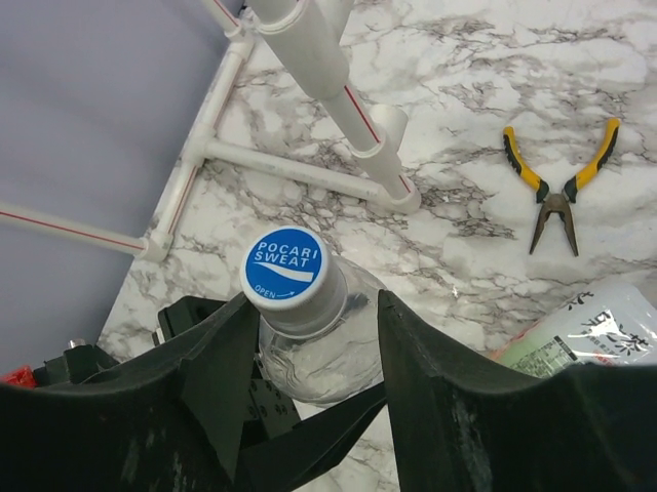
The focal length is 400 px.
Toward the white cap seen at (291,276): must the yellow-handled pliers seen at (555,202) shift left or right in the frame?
left

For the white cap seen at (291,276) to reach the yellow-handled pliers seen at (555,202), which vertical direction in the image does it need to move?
up

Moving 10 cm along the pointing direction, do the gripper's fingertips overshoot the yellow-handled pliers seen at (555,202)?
no

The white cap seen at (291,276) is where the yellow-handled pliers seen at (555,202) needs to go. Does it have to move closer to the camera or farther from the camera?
closer

